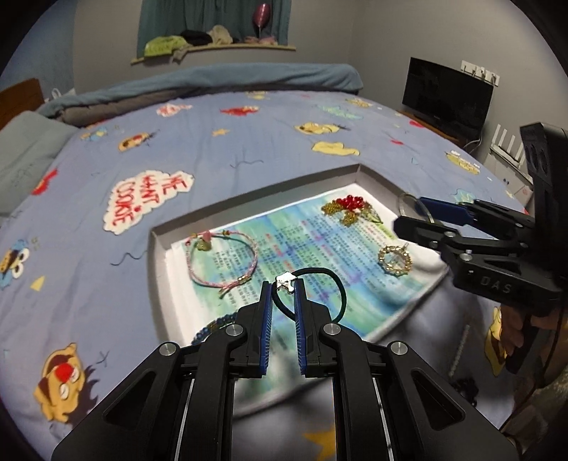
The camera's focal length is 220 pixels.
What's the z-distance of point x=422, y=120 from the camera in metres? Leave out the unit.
1.203

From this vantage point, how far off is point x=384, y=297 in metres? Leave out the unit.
0.186

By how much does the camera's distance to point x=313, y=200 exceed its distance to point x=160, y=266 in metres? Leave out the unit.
0.092

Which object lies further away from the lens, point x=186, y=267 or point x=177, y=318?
point x=186, y=267

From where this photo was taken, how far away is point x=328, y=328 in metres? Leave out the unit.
0.076

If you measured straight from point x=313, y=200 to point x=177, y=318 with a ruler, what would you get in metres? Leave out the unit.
0.213

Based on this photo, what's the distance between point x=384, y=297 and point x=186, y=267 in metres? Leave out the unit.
0.196

